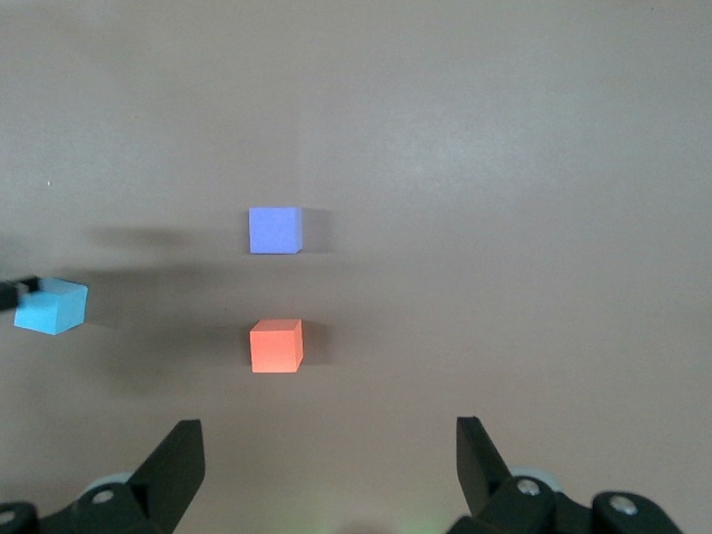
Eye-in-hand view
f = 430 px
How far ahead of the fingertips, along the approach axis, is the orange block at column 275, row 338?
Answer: 41.9 centimeters
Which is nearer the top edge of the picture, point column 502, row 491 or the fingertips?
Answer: the fingertips
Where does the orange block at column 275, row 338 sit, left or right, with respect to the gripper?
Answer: left
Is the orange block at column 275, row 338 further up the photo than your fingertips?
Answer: yes
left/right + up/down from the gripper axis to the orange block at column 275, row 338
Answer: 9.9 centimeters to the left, 8.5 centimeters down
